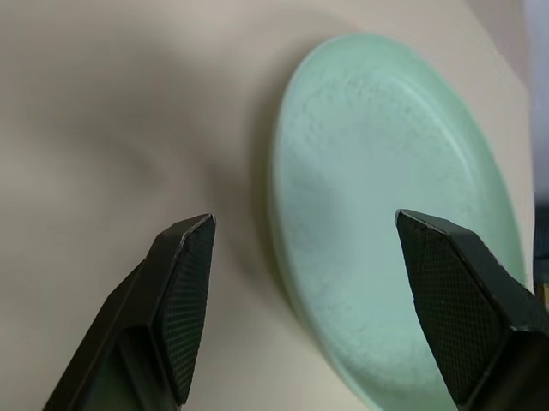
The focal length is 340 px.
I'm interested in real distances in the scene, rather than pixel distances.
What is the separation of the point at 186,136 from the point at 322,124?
0.072 m

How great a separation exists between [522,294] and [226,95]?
12.7 cm

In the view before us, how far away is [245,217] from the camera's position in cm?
13.3

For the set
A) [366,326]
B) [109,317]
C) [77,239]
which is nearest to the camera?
[109,317]

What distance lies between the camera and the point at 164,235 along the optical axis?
77 millimetres

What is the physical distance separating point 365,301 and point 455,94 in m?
0.170

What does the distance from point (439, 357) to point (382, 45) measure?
0.178 metres

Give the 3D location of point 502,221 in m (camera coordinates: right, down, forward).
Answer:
(0.164, 0.011, 0.236)

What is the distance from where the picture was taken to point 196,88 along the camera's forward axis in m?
0.140

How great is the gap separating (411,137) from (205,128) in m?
0.143

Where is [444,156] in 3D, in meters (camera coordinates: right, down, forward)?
(0.121, -0.034, 0.232)

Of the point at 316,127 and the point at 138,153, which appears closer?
the point at 138,153

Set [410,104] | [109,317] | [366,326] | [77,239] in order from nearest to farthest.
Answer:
1. [109,317]
2. [77,239]
3. [366,326]
4. [410,104]

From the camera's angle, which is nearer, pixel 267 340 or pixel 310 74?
pixel 267 340

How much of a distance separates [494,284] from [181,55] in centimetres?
13.5

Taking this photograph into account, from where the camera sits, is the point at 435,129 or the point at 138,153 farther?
the point at 435,129

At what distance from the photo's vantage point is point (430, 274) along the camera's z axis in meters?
0.082

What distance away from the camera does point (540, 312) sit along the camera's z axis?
0.191 ft

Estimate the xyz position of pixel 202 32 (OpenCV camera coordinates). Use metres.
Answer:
(-0.030, -0.076, 0.149)

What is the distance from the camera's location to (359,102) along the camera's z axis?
0.194m

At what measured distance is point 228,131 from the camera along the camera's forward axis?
0.144m

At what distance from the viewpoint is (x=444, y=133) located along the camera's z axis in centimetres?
23.5

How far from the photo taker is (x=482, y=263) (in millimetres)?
68
